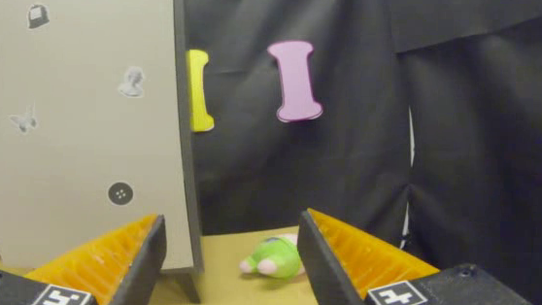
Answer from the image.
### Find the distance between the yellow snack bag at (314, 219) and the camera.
No yellow snack bag in view, so I can't say.

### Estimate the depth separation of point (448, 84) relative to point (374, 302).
Measured from the camera, point (448, 84) sits behind point (374, 302) by 0.824 m.

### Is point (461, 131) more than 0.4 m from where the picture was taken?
yep

